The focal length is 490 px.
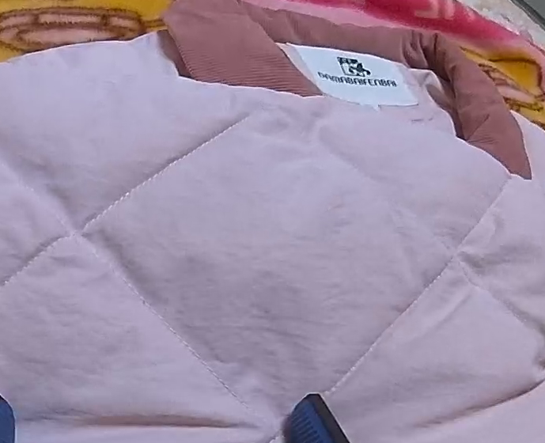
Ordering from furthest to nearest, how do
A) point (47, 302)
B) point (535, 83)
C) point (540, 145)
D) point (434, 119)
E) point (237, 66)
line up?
point (535, 83) > point (540, 145) > point (434, 119) > point (237, 66) > point (47, 302)

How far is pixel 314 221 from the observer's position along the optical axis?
0.422 ft

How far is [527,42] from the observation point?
49.2cm

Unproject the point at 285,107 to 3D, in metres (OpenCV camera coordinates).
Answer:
(0.005, -0.037, 0.156)

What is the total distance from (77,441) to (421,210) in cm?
11.4

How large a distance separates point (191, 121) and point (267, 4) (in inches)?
10.96

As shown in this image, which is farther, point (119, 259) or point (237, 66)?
point (237, 66)

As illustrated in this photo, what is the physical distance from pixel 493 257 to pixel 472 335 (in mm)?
31

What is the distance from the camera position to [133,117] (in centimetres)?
13.3

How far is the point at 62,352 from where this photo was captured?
0.094 metres

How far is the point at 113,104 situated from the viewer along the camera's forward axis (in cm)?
13.4

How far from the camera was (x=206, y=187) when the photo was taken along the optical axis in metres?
0.126

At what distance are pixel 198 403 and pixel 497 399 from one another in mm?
79

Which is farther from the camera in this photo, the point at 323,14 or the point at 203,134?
the point at 323,14

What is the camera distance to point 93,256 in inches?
4.23

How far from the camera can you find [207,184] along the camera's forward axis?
0.415 ft

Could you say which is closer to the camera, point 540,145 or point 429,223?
point 429,223

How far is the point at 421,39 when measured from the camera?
34.2 centimetres

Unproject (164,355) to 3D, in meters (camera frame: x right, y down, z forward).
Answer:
(-0.023, 0.029, 0.101)

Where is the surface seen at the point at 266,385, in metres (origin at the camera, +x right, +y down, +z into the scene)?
(0.000, 0.036, 0.105)

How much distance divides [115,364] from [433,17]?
474 mm

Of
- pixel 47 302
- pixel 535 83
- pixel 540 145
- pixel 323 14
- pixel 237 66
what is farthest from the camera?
pixel 535 83

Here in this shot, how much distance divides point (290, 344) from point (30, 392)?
0.195 feet
